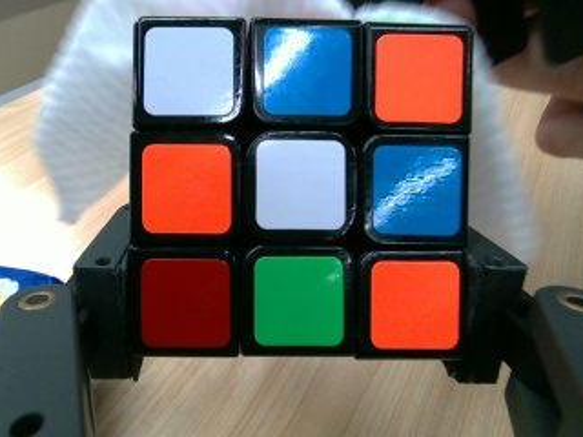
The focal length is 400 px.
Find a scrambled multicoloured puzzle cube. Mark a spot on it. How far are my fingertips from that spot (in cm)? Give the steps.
Where the fingertips would meet: pixel (271, 225), depth ~ 11.2 cm
Scrambled multicoloured puzzle cube: pixel (299, 141), depth ~ 6.8 cm
Forward = object depth - fingertip depth = 6.8 - 11.2 = -4.4 cm
Right of the fingertips ~ 0.1 cm
Down from the fingertips ~ -1.5 cm
Total distance = sqrt(forward**2 + right**2 + down**2) = sqrt((-4.4)**2 + 0.1**2 + (-1.5)**2) = 4.6 cm
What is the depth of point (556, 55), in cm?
10.8
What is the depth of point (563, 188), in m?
0.23
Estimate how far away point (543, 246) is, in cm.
20.3
